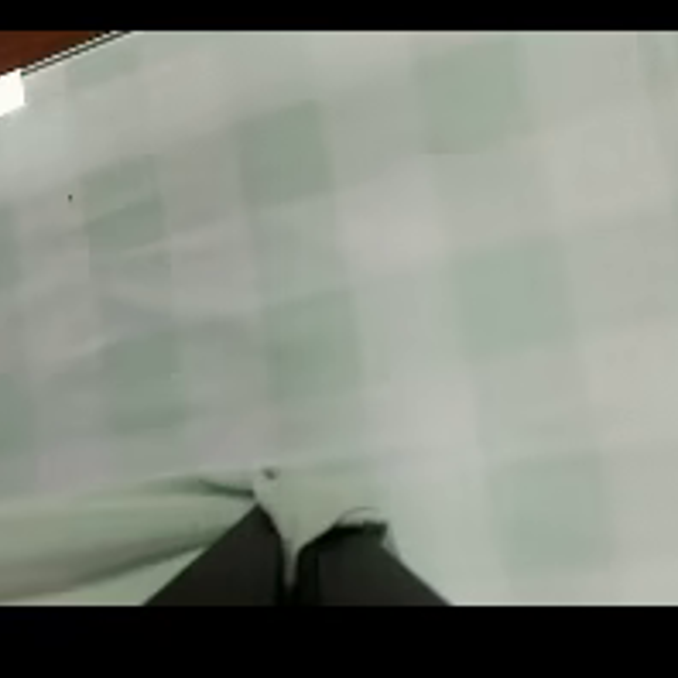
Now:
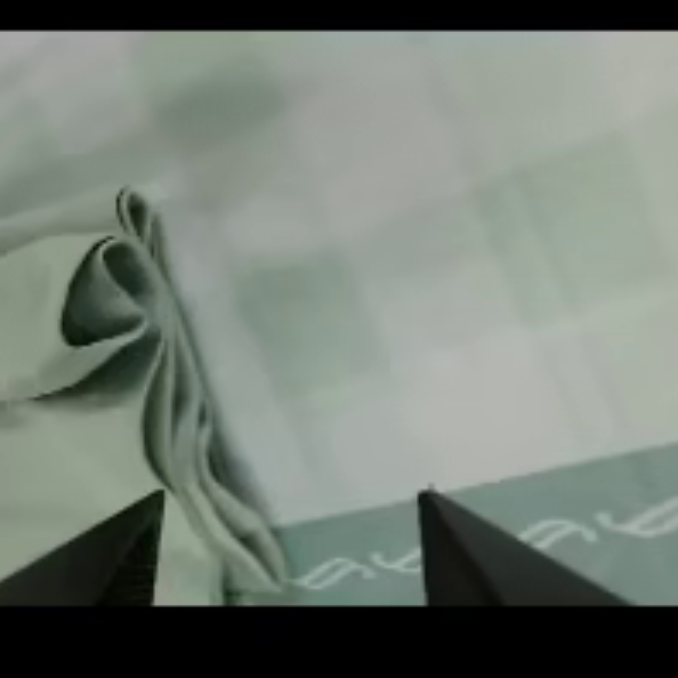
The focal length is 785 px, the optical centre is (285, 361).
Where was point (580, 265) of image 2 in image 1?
out of view
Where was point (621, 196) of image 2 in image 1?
out of view
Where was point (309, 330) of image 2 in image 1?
out of view
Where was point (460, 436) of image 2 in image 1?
out of view
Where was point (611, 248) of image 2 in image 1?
out of view
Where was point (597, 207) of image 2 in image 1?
out of view
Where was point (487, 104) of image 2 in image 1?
out of view
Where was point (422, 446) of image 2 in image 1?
out of view
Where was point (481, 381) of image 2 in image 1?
out of view
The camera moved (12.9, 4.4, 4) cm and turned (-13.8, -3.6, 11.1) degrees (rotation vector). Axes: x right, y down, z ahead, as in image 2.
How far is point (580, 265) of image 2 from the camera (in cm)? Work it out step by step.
In image 1: out of view, so can't triangulate
Estimated depth ≈ 22.6 cm
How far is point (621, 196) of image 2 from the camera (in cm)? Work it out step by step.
In image 1: out of view, so can't triangulate
Estimated depth ≈ 21.8 cm
